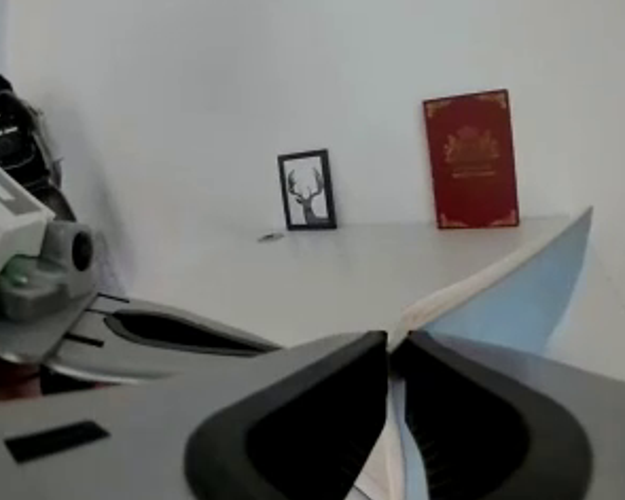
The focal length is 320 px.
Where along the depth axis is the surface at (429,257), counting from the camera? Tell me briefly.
Maybe 51.3 cm.
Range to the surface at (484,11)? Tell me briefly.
Somewhere near 44.5 cm.
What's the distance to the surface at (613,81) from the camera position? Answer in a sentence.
It's about 35.9 cm away.
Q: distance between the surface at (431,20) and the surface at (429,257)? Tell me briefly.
About 48.2 cm apart.
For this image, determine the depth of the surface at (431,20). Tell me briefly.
Maybe 50.9 cm.
